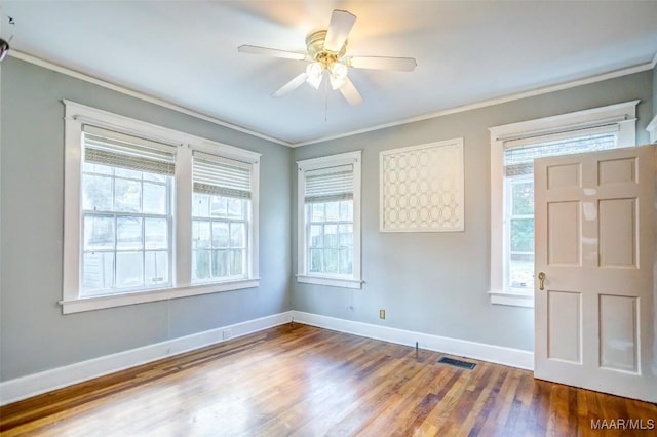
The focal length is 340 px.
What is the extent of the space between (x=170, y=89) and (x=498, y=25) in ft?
9.82

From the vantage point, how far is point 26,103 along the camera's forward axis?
2807mm

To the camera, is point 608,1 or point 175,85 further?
point 175,85

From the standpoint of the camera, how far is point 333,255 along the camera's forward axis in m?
4.97

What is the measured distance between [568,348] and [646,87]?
2.39 metres

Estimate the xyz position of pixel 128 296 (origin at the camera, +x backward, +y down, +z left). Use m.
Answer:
(-3.39, 0.79, 2.00)

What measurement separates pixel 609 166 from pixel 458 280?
1748 mm

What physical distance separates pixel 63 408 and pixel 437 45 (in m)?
4.00

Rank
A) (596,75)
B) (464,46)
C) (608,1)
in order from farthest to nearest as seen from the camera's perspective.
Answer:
(596,75), (464,46), (608,1)

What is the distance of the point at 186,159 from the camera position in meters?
3.96

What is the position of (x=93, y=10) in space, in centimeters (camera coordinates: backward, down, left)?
(-223, -137, 155)

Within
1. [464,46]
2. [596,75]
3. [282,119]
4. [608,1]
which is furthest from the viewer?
[282,119]

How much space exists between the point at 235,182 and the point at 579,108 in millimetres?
3922

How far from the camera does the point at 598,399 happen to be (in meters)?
2.76

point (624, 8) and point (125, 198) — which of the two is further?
point (125, 198)

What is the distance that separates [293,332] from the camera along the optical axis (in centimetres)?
466

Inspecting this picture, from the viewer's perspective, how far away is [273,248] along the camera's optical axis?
508cm

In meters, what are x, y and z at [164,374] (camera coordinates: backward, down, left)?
(-3.21, 1.49, 1.55)

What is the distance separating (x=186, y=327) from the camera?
12.8 ft

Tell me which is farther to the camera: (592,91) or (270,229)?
(270,229)

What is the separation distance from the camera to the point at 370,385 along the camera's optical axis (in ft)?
9.93

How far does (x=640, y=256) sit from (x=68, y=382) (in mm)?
4965

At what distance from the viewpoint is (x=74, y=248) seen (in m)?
3.05
